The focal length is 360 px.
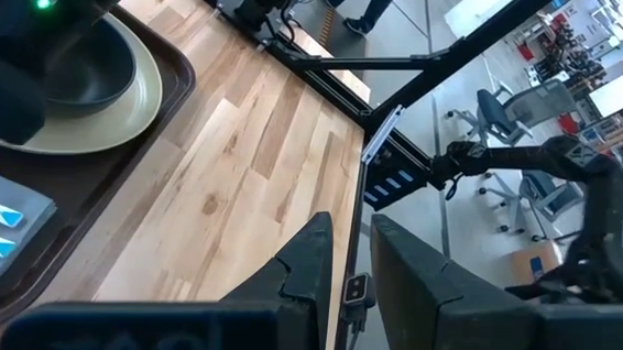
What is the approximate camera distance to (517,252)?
322.6cm

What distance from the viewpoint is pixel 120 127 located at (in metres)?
0.45

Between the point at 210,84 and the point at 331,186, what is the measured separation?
0.946 ft

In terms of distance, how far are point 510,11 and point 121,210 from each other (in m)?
0.68

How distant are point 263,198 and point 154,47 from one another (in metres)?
0.29

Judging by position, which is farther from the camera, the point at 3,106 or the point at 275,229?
the point at 275,229

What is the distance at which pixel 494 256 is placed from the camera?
3.14 m

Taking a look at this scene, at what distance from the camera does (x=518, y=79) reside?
503.3 centimetres

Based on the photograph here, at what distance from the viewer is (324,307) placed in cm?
7.8

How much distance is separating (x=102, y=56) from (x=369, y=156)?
0.54 meters

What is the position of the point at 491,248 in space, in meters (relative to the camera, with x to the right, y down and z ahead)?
(1.636, 0.666, 3.182)

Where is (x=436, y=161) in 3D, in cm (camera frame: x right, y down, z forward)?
(33.8, -3.7, 95.4)

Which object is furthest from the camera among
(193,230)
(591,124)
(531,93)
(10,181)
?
(591,124)

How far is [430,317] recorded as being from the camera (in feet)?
0.20

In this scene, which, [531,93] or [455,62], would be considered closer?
[455,62]

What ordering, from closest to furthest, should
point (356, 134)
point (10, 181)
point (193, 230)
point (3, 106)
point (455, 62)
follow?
point (3, 106) → point (10, 181) → point (193, 230) → point (455, 62) → point (356, 134)

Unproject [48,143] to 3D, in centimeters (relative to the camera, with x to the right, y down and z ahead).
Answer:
(-27.6, -3.3, 38.0)

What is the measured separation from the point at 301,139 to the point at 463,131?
143.96 inches

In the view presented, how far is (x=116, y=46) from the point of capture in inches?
17.60

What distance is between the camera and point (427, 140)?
3202mm

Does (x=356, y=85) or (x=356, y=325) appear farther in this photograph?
(x=356, y=85)

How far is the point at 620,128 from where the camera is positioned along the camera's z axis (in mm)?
4379

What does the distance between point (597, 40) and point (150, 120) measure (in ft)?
20.37
